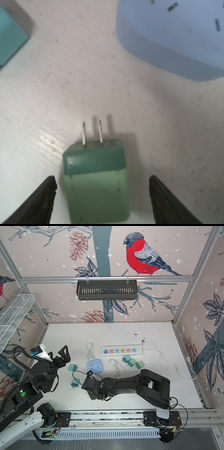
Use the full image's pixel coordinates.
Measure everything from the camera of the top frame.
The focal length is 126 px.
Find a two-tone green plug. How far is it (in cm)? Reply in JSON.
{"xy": [95, 180], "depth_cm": 8.1}
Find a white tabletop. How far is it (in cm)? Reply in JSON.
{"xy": [1, 116], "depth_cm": 10.5}
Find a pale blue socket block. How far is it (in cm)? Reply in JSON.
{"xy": [204, 35], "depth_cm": 7.5}
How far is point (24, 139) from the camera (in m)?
0.105
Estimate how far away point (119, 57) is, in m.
0.105
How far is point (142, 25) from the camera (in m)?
0.077
